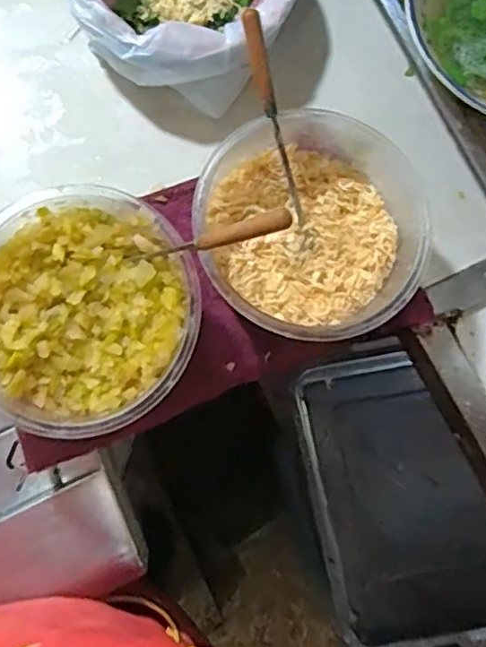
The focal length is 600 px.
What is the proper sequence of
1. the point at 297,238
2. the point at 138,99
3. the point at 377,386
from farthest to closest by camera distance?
the point at 377,386, the point at 138,99, the point at 297,238

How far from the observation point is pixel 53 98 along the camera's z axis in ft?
1.608

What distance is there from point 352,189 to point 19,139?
0.284 metres

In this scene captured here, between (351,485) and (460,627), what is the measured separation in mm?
195

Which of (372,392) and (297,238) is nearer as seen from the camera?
(297,238)

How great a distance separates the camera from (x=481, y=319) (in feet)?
1.698

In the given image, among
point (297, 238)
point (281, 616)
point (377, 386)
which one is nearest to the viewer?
point (297, 238)

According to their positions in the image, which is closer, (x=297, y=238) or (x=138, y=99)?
(x=297, y=238)

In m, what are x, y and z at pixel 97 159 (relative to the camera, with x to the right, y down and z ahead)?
(-0.125, -0.141, 0.490)

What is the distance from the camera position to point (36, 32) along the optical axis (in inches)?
19.17

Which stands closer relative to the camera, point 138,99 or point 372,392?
point 138,99

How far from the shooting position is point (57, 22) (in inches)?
19.39

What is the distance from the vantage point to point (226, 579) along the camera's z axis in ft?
4.382

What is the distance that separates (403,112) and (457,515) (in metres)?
0.594

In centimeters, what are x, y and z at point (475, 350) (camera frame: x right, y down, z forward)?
(17.7, 1.4, 50.9)

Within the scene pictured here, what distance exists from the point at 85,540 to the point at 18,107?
1.150 ft

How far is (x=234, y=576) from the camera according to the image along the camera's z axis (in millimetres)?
1339

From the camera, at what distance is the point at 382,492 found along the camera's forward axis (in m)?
0.925

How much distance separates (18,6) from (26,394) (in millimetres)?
350

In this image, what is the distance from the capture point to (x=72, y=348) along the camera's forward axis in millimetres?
419

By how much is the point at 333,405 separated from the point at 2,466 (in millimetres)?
516

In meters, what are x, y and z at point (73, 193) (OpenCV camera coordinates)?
(-0.119, -0.092, 0.402)

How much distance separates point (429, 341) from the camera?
1.639ft
